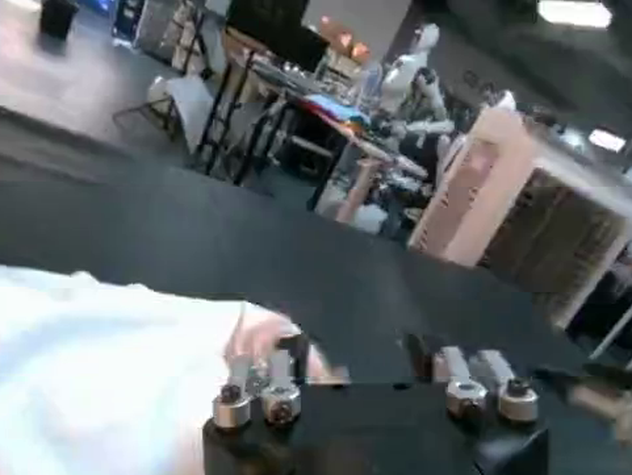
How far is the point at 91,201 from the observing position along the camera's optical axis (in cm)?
40.8

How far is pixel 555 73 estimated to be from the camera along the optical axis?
5546 millimetres

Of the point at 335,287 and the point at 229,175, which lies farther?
the point at 229,175

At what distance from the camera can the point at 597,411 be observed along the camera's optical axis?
0.827ft

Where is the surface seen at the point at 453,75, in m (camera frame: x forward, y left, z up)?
(6.257, -2.032, 2.375)

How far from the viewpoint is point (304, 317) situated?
15.51 inches

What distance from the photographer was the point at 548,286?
1.534 meters

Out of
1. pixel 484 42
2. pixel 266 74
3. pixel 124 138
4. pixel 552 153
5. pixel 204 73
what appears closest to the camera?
pixel 552 153

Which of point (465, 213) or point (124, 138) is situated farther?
point (124, 138)

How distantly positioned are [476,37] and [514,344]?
6.548 meters

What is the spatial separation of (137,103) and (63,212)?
3663 millimetres

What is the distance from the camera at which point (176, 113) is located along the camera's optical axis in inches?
142.40

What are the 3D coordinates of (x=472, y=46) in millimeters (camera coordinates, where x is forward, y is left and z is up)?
(6072, -2242, 2727)

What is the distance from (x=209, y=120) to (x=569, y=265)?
2724 millimetres

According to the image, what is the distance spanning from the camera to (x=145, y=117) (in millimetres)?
3396

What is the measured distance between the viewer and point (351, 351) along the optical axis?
38.0 centimetres

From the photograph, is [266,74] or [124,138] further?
[124,138]

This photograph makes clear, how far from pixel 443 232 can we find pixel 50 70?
3255 millimetres

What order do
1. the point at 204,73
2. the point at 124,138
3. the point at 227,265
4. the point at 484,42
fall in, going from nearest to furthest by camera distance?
the point at 227,265 < the point at 124,138 < the point at 204,73 < the point at 484,42

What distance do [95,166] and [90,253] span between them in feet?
0.539

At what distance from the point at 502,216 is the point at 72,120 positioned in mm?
2591

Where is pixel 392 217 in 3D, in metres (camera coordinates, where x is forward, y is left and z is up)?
(3.465, -0.617, 0.159)

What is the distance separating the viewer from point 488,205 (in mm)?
1430
